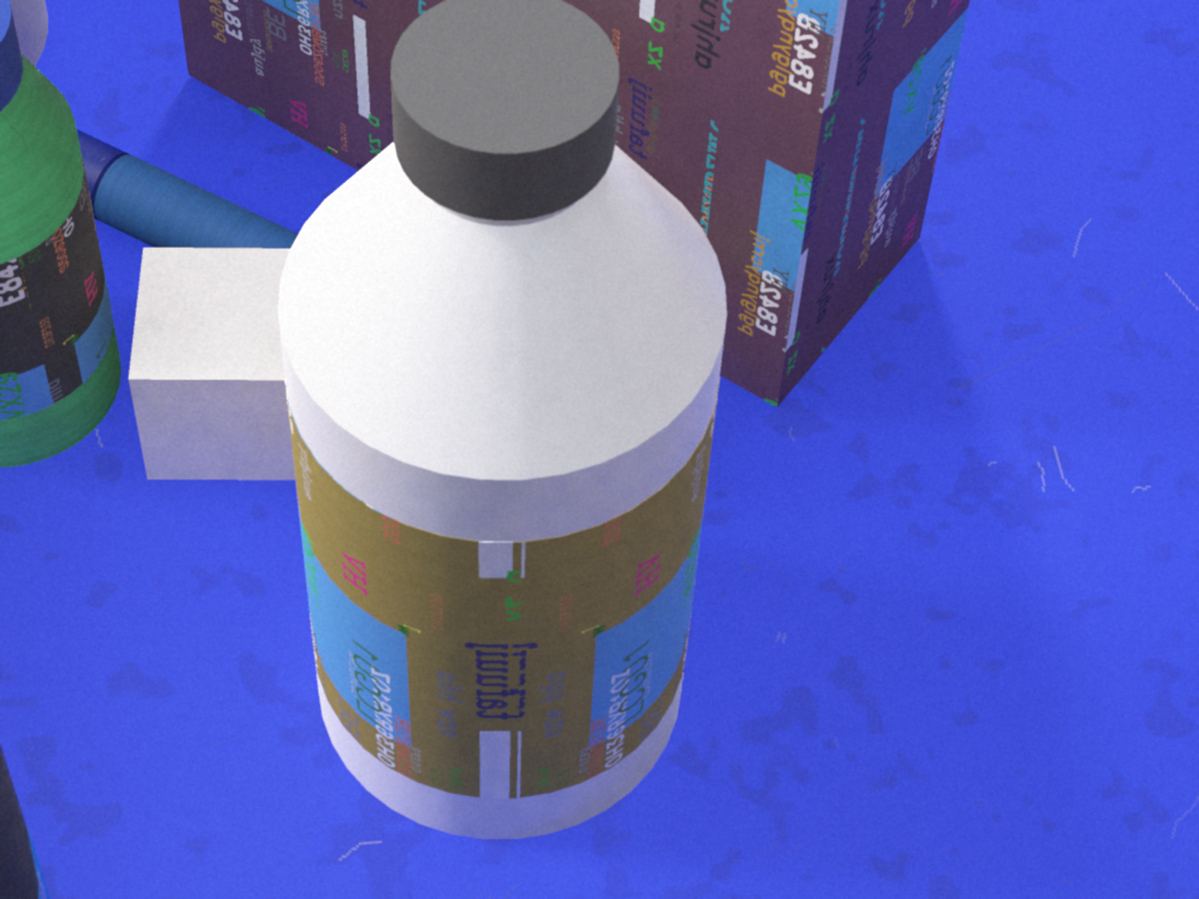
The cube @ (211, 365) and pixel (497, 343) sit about 13 centimeters from each other.
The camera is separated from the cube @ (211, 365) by 45 centimeters.
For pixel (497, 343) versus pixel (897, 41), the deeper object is pixel (897, 41).
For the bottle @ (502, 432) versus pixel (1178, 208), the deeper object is pixel (1178, 208).
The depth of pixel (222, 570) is 47 centimeters.
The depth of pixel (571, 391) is 35 centimeters.
